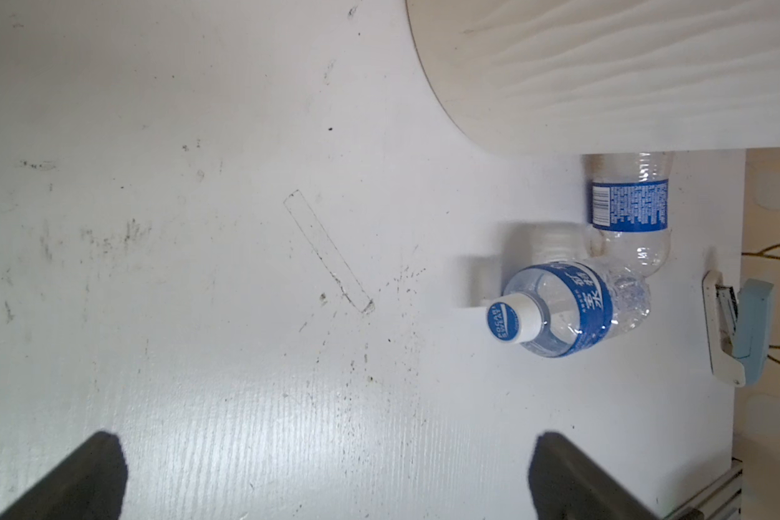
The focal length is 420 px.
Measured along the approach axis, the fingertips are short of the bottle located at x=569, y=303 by 17.3 centimetres.
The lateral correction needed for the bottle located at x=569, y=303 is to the right.
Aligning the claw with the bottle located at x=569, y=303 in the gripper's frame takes 16.8 centimetres to the right and 9.4 centimetres down.
